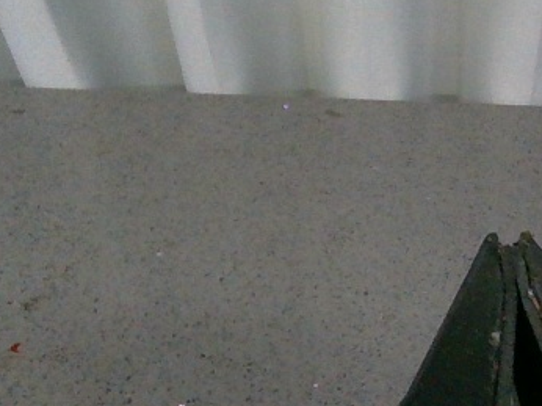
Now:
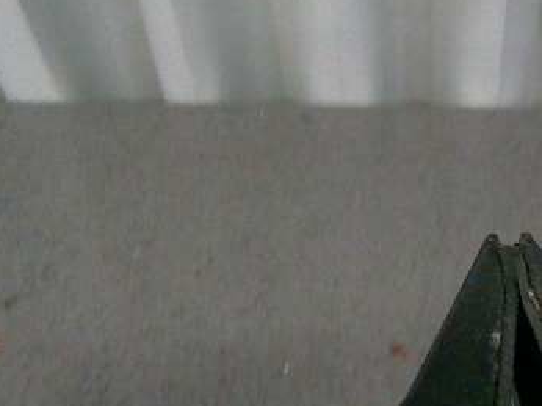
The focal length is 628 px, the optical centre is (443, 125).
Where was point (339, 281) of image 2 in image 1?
[369, 290]
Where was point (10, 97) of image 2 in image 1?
[29, 83]
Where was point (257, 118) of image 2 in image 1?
[282, 111]
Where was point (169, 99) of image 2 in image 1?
[192, 88]
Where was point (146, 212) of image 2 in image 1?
[169, 210]
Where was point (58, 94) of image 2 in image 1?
[78, 81]
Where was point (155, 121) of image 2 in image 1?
[177, 112]
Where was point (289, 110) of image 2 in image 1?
[314, 103]
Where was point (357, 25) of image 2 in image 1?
[388, 18]
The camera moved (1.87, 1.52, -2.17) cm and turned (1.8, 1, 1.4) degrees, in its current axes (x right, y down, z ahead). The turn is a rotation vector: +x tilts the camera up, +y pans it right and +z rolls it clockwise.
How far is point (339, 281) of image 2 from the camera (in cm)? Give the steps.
Match in image 1: (369, 290)
Lens distortion: small
Without the rotation = (369, 290) rotated by (-1.8, -1, -1.4) degrees = (362, 314)
Parallax in y = 314 - 281 = 33 px
Pixels from centre = 314 - 125 = 189 px
Depth = (focal length * move down - pixels from centre * move ahead) / parallax = (628 * 1.52 - 189 * (-2.17)) / 33 = (954.56 - (-410.13)) / 33 = 1364.69 / 33 = 41.4 cm
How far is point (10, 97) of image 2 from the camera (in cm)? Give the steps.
Match in image 1: (29, 83)
Lens distortion: too large to triangulate
Depth by eye ~ 60.6 cm
